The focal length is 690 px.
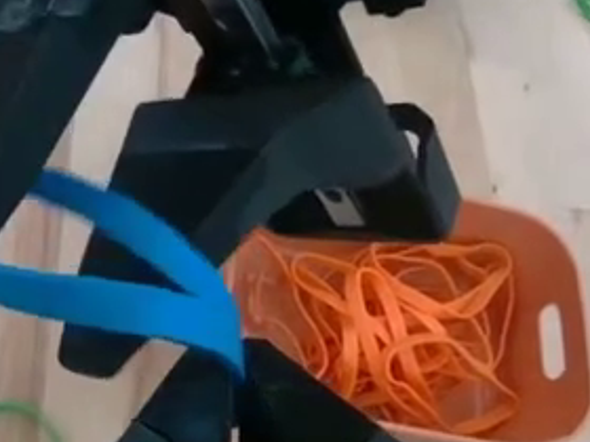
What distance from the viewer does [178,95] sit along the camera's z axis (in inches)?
14.39

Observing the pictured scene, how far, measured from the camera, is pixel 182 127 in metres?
0.14

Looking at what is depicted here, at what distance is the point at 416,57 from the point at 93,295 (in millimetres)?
379

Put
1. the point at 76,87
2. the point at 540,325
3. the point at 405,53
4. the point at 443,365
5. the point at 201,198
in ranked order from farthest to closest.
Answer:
the point at 405,53
the point at 540,325
the point at 443,365
the point at 201,198
the point at 76,87

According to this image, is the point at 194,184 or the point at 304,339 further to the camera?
the point at 304,339

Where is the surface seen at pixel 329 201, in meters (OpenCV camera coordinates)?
(0.008, -0.005, 0.183)

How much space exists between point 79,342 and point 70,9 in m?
0.05

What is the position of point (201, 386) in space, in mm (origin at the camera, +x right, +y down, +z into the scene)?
(-12, 20, 82)

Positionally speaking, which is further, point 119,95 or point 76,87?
point 119,95

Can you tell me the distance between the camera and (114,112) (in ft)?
1.14

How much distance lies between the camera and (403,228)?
17.9 cm

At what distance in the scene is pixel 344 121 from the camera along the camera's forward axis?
0.13 metres

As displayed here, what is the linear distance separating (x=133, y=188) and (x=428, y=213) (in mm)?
73

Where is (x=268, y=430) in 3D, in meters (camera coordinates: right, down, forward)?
(-0.003, 0.025, 0.082)

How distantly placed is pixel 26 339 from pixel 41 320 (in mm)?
11

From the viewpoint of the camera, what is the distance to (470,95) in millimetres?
435

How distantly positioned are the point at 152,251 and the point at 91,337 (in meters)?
0.02

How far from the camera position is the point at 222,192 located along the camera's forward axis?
0.397 ft

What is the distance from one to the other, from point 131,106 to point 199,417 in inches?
11.85

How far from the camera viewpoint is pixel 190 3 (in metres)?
0.15

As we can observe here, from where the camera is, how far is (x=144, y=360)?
0.974ft

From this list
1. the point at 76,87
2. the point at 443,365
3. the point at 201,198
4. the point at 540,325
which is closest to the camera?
the point at 76,87

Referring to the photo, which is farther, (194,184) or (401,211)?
(401,211)
